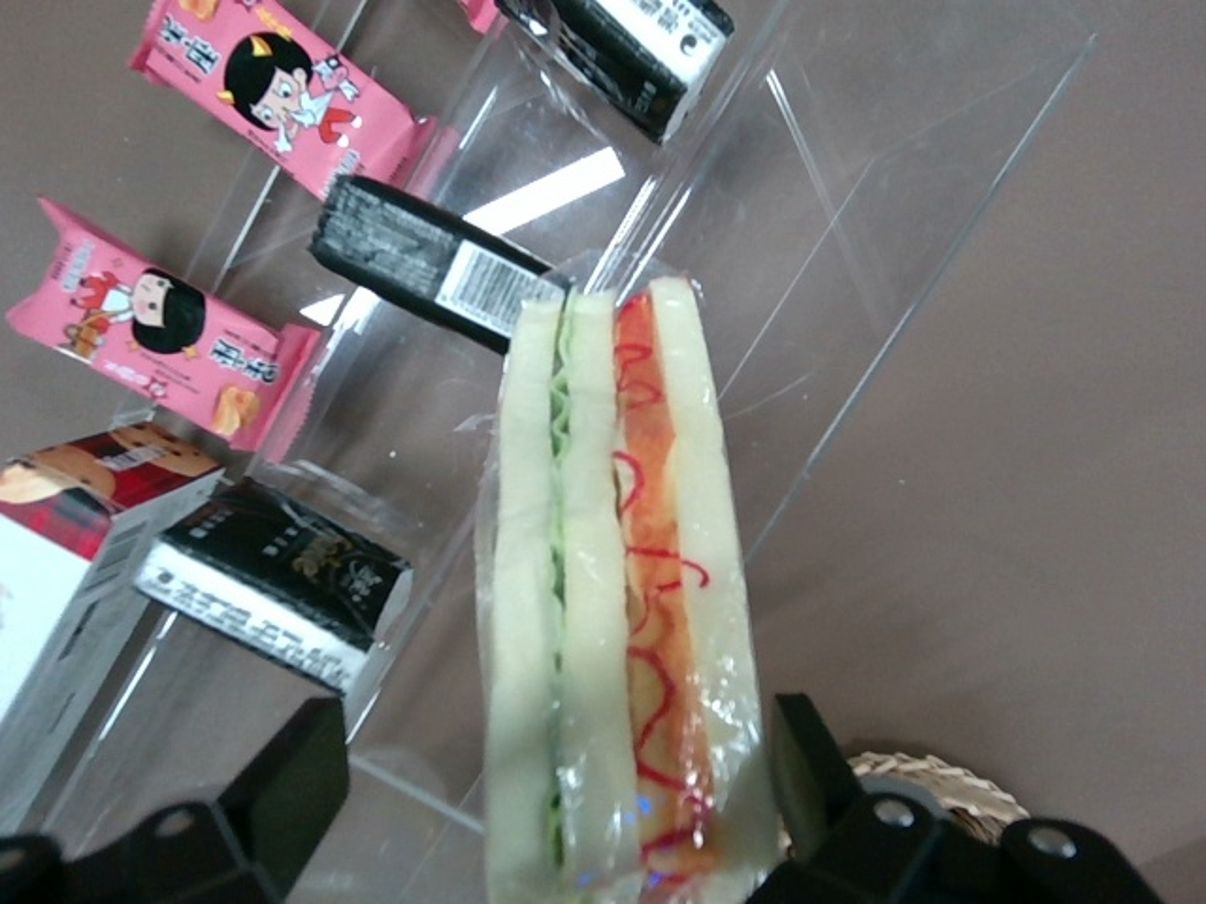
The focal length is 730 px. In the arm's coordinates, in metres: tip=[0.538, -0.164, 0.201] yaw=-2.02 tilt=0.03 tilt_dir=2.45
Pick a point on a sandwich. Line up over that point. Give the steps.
Sandwich: pixel (611, 605)
Going straight down, the gripper lands at: (565, 702)
Offset right in the image: about 0.010 m
Offset up in the image: about 0.025 m
Image right, in the arm's axes = (cos(yaw), sin(yaw)) = (cos(-2.02), sin(-2.02)) = (-0.434, -0.901)
Image up, in the arm's axes = (-sin(yaw), cos(yaw)) = (0.901, -0.434)
Move = offset right * image right + offset up * image up = 0.010 * (-0.434, -0.901) + 0.025 * (0.901, -0.434) = (0.018, -0.020) m
New position = tip + move = (0.538, -0.164) + (0.018, -0.020) = (0.556, -0.184) m
Distance to move = sqrt(0.018^2 + (-0.020)^2) = 0.027 m
Already lined up (within 0.02 m)? 0.027 >= 0.02, so no
